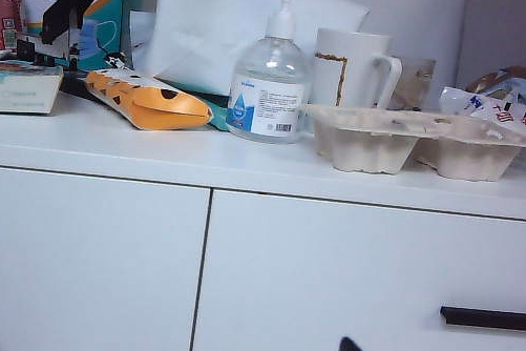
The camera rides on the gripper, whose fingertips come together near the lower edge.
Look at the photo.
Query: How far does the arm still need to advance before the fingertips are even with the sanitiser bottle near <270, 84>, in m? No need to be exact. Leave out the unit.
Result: 0.39
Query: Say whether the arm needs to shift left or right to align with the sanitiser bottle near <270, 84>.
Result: right
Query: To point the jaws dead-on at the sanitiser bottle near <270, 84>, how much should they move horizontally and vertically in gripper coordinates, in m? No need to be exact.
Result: right by 0.06; down by 0.11
